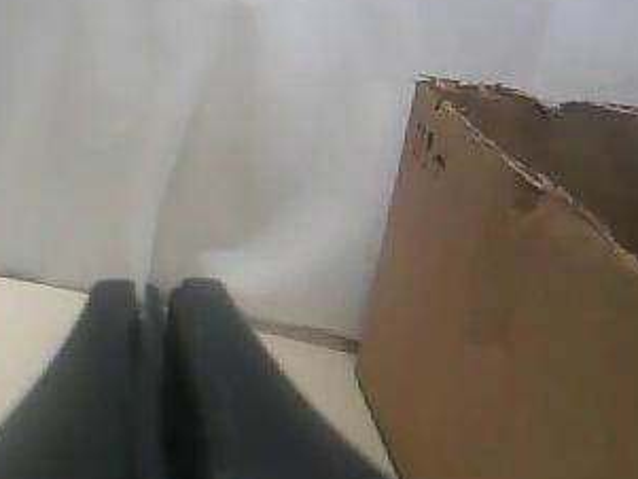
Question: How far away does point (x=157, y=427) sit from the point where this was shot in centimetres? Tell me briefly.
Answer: Maybe 10.8 cm.

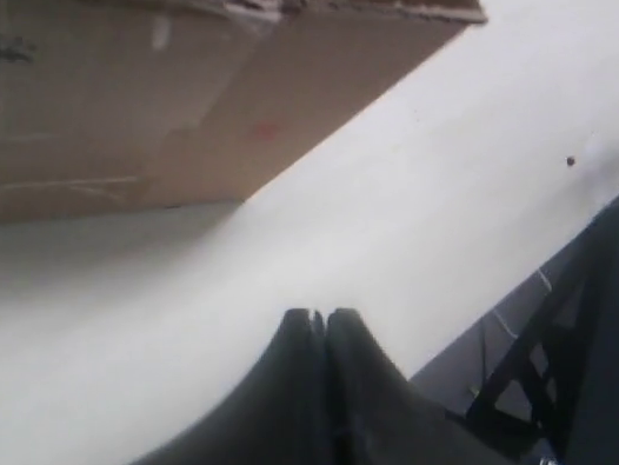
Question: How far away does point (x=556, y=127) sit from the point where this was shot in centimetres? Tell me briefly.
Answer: Maybe 49.0 cm.

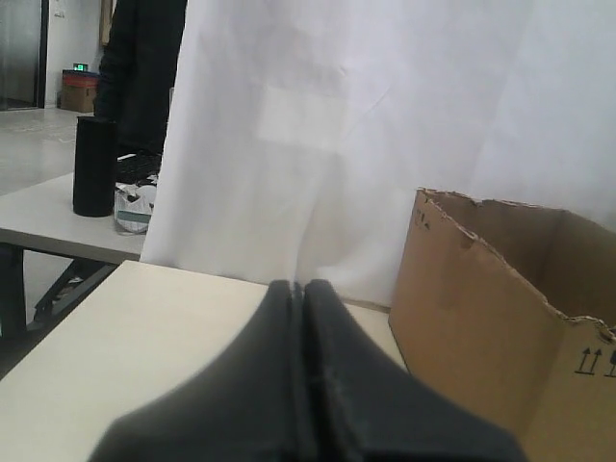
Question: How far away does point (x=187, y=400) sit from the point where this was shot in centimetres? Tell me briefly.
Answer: Maybe 6.2 cm.

